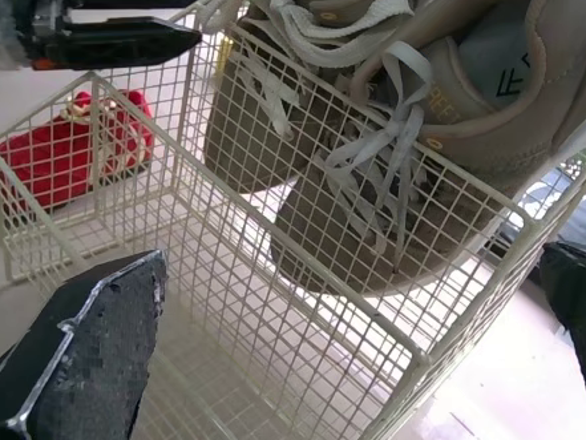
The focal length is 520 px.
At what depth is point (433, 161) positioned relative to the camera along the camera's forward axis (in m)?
0.233

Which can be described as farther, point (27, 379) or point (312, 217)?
point (312, 217)

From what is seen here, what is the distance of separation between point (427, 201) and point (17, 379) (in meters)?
0.205

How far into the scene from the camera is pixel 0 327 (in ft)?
1.049

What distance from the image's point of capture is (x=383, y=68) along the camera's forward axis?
23.3 cm

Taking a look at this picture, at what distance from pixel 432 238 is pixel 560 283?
16.7cm

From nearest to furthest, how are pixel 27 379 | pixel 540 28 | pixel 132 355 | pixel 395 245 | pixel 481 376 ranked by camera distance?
pixel 27 379
pixel 132 355
pixel 540 28
pixel 395 245
pixel 481 376

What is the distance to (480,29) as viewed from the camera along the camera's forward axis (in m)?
0.213

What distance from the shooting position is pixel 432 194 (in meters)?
0.239

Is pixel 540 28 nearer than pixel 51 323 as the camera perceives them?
No

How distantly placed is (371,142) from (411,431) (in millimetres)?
193

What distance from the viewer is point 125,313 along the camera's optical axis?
3.31 inches

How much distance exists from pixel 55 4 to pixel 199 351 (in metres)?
0.220

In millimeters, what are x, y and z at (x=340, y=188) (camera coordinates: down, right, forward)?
(-17, 26, 276)

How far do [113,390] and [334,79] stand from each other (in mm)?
216

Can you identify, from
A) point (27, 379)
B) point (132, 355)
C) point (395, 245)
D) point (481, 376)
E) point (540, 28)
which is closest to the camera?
point (27, 379)

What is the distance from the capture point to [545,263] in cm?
9.7

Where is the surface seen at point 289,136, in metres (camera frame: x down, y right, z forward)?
(-0.049, -0.002, 0.301)

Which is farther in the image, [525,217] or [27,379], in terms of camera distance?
[525,217]

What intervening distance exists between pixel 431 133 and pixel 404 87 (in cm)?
2.4

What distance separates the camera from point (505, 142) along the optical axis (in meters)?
0.208

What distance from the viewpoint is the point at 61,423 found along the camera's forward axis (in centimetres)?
6.4

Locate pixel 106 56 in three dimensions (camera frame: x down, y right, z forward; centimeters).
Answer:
(-9.0, -10.2, 28.7)
